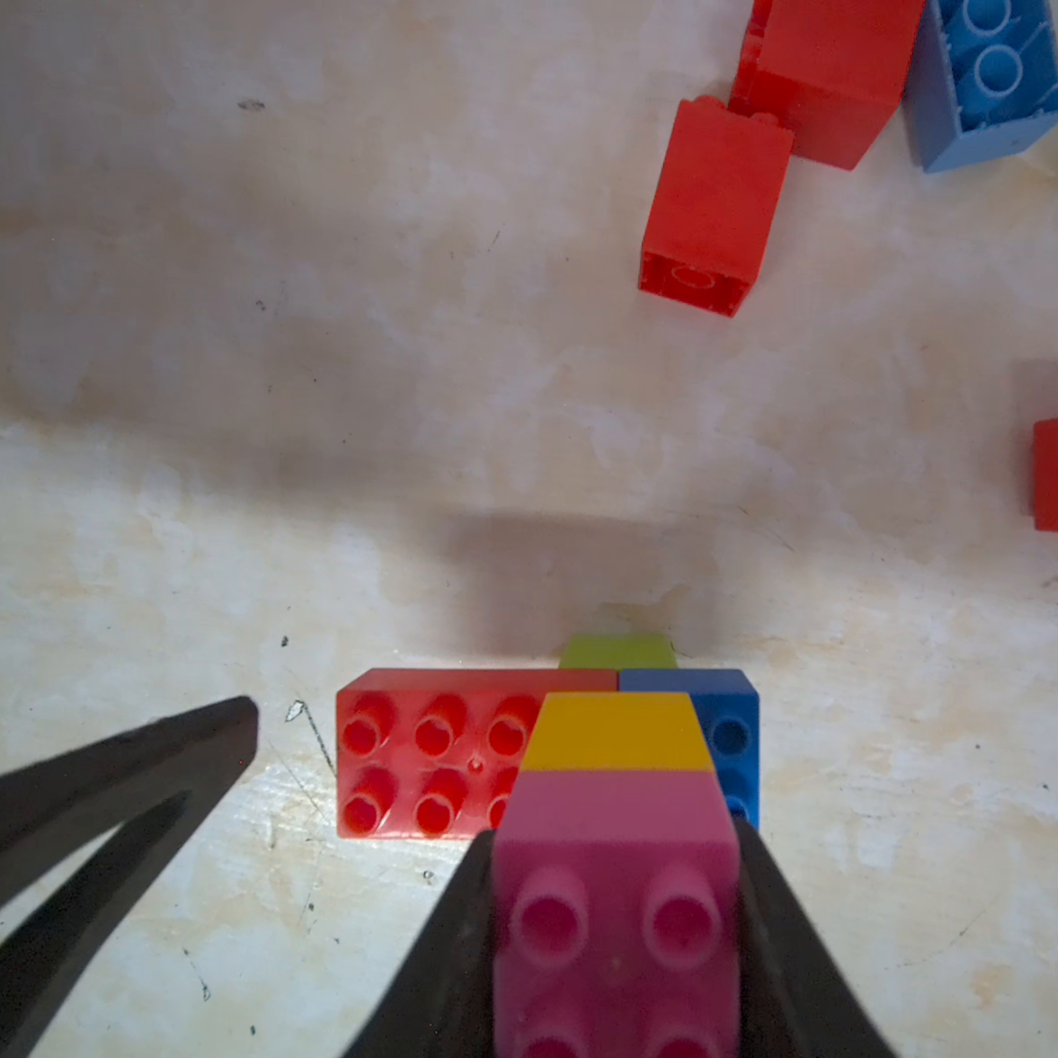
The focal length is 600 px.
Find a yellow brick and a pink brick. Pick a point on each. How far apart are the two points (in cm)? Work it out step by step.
Yellow brick: pixel (600, 732), depth ~ 10.7 cm
Pink brick: pixel (617, 856), depth ~ 7.7 cm
Difference in the image plane ~ 0.6 cm
Depth difference = 10.7 - 7.7 = 3.0 cm
Total distance = sqrt(difference in the image plane**2 + depth difference**2) = sqrt(0.6**2 + 3.0**2) = 3.1 cm
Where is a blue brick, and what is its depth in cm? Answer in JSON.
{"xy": [972, 125], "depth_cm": 16.8}
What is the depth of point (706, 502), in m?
0.184
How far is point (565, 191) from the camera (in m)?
0.180
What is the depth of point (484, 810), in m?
0.128
